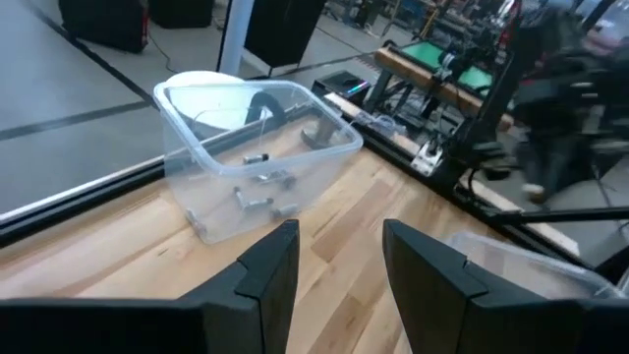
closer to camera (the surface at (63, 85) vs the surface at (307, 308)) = surface at (307, 308)
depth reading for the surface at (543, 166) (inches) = 14.5
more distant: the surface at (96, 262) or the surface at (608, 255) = surface at (608, 255)
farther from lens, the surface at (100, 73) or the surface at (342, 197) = surface at (100, 73)
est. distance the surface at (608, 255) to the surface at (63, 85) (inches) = 110.6
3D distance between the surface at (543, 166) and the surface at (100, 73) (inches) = 111.5
